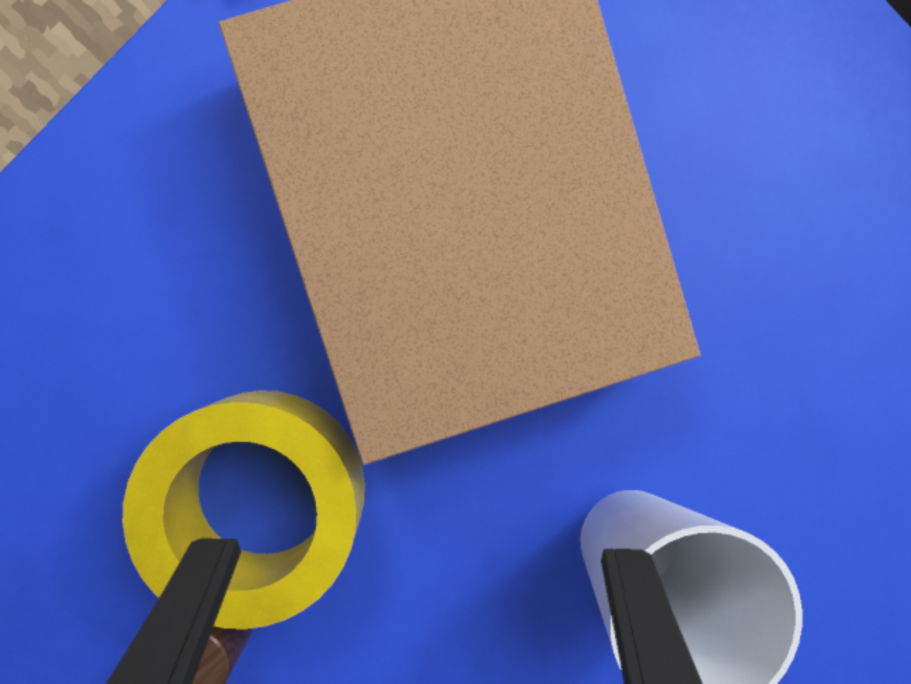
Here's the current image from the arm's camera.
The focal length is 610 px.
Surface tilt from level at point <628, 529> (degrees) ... 83°
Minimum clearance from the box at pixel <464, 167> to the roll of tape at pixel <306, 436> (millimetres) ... 11 millimeters
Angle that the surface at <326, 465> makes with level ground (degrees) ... 0°
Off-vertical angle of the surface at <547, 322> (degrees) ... 90°
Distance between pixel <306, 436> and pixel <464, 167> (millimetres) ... 153 millimeters
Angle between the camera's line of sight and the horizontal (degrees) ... 86°
